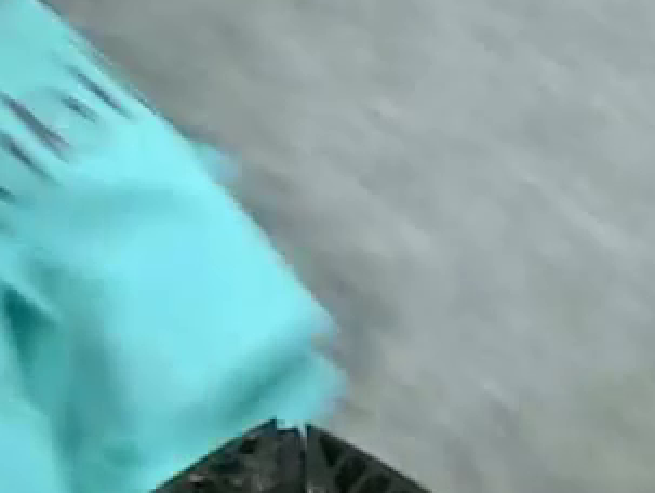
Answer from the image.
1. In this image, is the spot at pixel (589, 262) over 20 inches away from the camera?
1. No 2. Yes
1.
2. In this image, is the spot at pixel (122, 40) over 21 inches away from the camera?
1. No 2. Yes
1.
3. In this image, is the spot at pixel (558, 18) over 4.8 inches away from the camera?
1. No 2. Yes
2.
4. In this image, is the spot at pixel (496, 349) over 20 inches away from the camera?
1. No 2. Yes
1.
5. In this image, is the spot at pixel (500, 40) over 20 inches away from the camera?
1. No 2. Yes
1.
